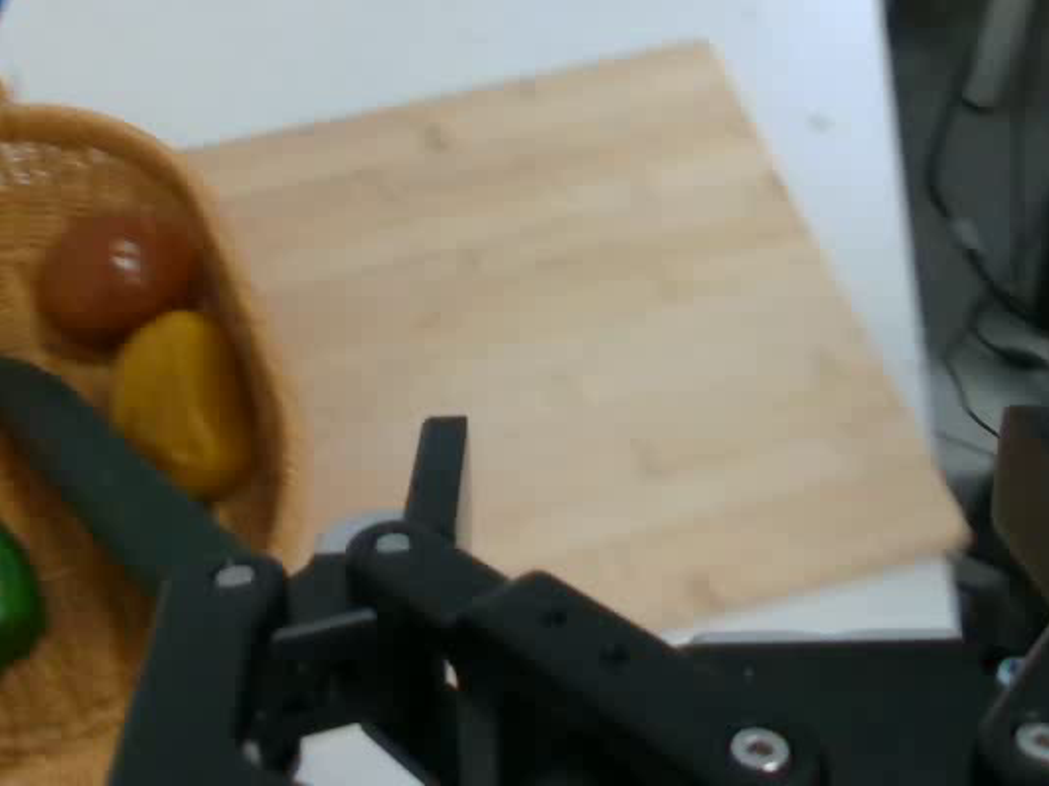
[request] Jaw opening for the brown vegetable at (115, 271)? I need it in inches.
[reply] Approx. 3.1 inches
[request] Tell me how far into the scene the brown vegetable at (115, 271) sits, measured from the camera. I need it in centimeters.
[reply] Approx. 58.5 centimeters
